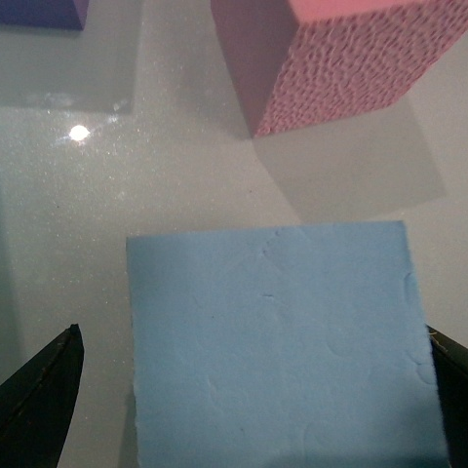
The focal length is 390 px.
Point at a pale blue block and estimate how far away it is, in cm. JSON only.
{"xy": [279, 340], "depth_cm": 7.3}
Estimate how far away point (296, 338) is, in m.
0.074
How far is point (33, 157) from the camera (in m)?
0.145
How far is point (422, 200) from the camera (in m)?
0.148
